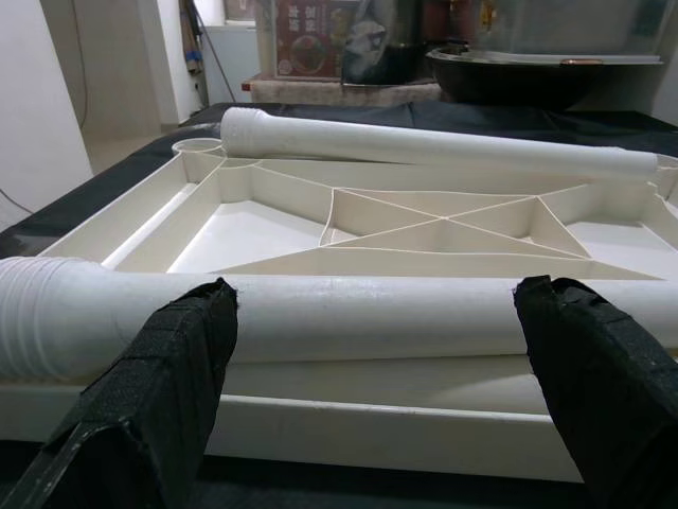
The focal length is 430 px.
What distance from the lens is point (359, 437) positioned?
15.4cm

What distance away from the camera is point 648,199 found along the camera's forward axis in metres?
0.37

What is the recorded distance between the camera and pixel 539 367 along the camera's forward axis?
92mm

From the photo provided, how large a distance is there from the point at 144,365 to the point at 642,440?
75 millimetres

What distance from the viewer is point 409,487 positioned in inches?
6.20

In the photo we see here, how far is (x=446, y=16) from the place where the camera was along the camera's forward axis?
1.12 m

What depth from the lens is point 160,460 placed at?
0.06 metres

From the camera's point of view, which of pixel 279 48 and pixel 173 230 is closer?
pixel 173 230

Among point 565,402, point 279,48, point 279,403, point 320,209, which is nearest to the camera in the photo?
point 565,402

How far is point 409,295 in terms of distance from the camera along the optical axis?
0.16 metres

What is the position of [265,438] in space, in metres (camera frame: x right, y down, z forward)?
(-0.027, 0.069, 0.158)

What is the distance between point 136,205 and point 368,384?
0.847 feet

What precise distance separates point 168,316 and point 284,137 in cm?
35.6

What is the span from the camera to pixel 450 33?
3.747 feet

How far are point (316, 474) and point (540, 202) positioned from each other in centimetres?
26.6

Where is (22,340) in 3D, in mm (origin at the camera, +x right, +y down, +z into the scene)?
(-107, 31, 145)

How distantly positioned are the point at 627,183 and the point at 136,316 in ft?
1.28

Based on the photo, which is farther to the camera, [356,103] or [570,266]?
[356,103]

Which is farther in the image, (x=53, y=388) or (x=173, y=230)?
(x=173, y=230)

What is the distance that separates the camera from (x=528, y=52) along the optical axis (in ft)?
2.49

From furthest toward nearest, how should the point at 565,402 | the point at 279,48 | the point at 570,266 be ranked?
1. the point at 279,48
2. the point at 570,266
3. the point at 565,402

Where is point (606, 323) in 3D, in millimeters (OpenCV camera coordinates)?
(46, 13, 73)

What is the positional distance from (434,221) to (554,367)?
0.699 feet
